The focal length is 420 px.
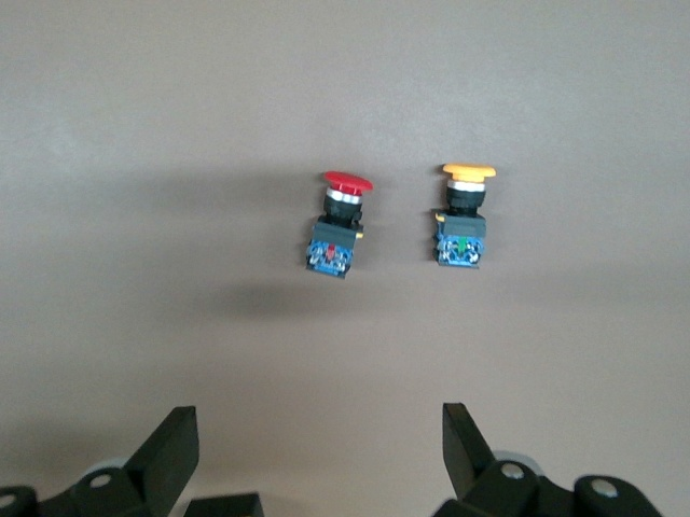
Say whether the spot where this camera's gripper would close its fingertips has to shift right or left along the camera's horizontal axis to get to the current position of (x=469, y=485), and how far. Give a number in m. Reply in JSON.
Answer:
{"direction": "right", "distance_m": 0.044}

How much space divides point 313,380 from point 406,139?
0.226m

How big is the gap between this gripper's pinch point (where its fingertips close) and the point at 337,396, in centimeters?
23.1

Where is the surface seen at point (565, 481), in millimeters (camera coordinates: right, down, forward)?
(212, 216, 402)

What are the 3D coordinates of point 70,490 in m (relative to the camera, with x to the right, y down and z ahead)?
(-0.068, 0.056, 0.101)

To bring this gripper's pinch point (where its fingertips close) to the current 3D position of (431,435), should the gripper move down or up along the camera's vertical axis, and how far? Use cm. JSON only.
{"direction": "down", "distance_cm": 10.6}

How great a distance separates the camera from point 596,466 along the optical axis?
1.305ft

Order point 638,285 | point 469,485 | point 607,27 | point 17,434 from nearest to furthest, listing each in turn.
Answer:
point 469,485
point 607,27
point 638,285
point 17,434

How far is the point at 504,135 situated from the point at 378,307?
17.3cm

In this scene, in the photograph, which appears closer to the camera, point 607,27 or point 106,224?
point 607,27

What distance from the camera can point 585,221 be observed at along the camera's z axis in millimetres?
341

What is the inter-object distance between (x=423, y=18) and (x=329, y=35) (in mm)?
70

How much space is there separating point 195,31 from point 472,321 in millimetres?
322

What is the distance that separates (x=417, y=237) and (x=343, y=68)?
145 millimetres

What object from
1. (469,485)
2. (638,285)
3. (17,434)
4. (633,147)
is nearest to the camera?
(469,485)

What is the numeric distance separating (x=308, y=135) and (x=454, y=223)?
133mm

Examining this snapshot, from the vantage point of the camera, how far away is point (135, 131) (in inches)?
13.01

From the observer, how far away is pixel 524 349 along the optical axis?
36.9cm

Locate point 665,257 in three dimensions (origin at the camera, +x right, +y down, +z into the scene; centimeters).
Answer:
(26.7, -0.2, 34.7)

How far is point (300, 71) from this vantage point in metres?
0.317

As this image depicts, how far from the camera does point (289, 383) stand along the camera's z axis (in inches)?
15.06

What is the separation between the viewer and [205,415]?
392 mm

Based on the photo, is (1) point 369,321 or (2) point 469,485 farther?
(1) point 369,321

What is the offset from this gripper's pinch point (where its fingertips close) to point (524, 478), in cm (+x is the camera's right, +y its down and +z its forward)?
(5.4, -0.7, -6.3)

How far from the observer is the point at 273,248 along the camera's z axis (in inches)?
13.87

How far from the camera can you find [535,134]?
0.325 meters

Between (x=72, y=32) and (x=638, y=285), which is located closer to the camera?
(x=72, y=32)
